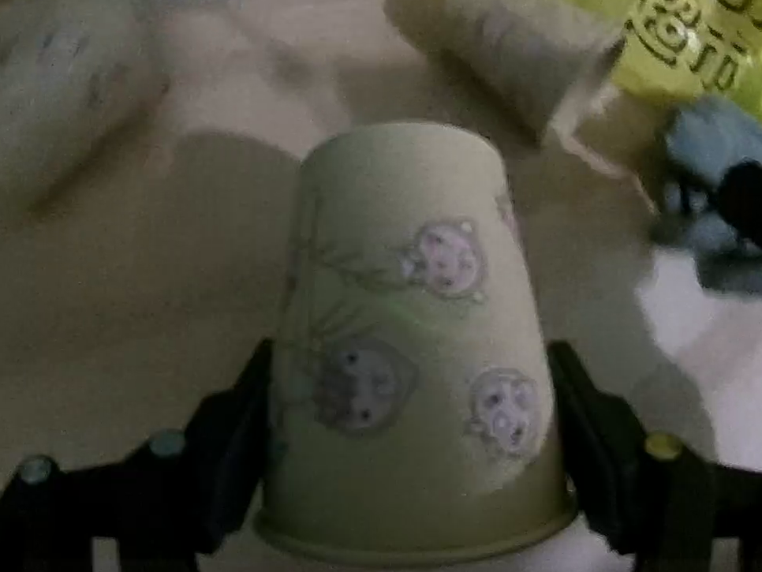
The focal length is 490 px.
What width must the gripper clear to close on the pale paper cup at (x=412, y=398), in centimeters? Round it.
5 cm

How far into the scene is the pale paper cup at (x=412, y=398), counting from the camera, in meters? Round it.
0.07 m

